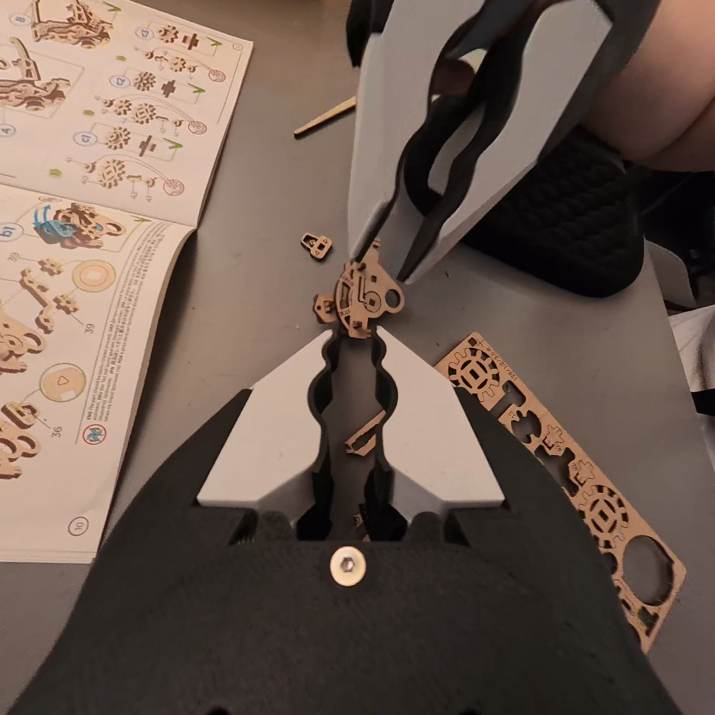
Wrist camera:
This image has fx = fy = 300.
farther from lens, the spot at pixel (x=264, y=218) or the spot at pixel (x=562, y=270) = spot at pixel (x=562, y=270)
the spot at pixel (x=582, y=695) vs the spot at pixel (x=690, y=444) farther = spot at pixel (x=690, y=444)
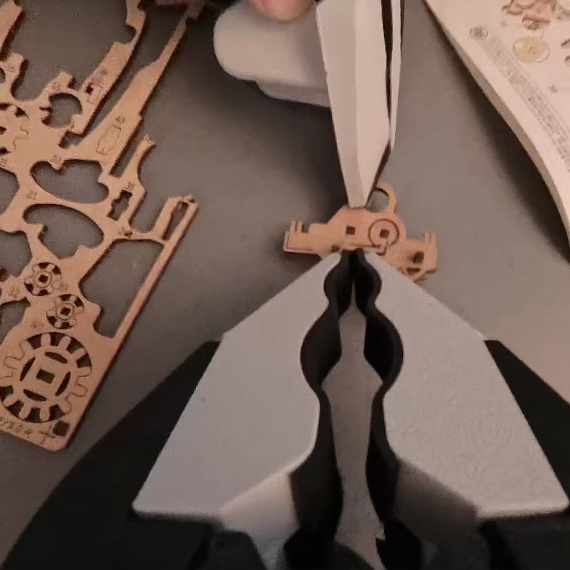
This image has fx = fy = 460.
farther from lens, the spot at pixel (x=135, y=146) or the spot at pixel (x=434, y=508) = spot at pixel (x=135, y=146)
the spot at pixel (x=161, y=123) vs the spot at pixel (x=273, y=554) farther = spot at pixel (x=161, y=123)
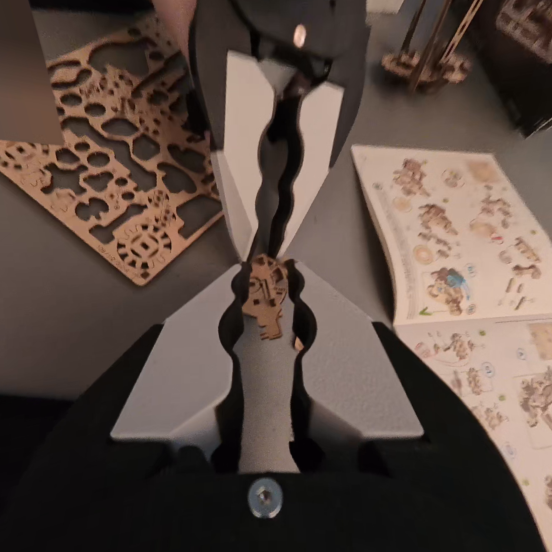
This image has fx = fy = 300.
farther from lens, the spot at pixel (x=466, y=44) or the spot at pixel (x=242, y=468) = spot at pixel (x=466, y=44)
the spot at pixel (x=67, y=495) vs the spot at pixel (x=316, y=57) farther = spot at pixel (x=316, y=57)
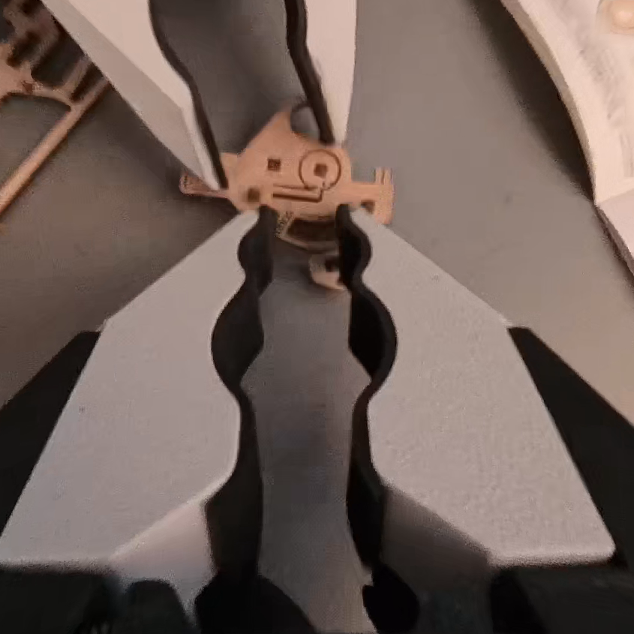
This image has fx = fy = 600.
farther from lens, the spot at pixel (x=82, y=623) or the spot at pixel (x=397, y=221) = spot at pixel (x=397, y=221)
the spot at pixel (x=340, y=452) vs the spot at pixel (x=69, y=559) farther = spot at pixel (x=340, y=452)
